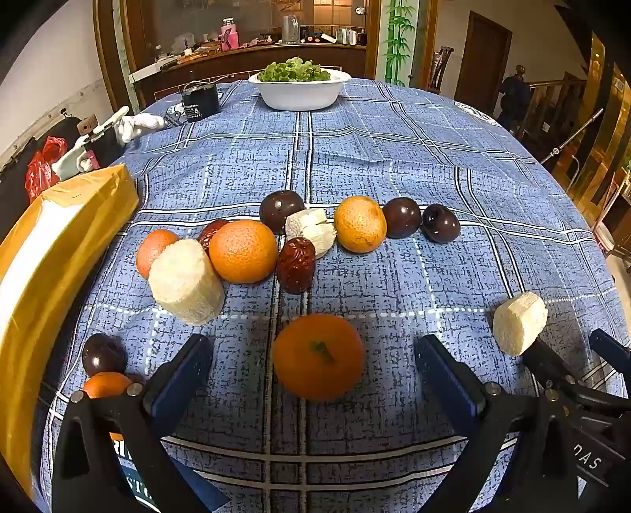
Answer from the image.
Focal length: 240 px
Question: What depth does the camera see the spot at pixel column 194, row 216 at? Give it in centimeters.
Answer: 16.3cm

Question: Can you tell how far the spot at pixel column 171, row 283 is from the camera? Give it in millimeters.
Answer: 97mm

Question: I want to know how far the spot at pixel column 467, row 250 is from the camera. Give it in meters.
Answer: 0.149m

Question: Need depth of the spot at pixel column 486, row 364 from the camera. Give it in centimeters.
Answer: 9.9cm

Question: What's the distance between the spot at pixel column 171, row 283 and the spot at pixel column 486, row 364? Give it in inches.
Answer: 6.5in

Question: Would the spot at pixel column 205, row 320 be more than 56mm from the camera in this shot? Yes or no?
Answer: Yes

